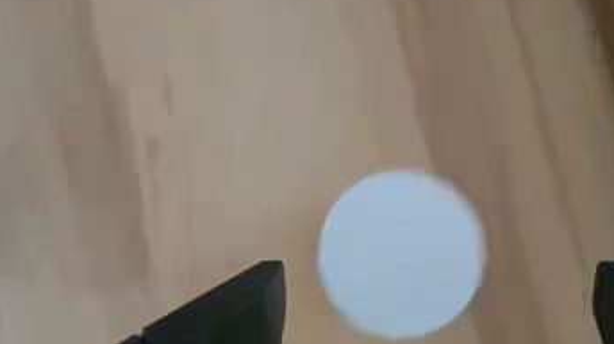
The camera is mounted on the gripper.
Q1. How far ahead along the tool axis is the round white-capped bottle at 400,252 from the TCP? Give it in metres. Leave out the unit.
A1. 0.041

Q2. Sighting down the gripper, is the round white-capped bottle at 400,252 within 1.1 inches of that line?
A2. Yes.

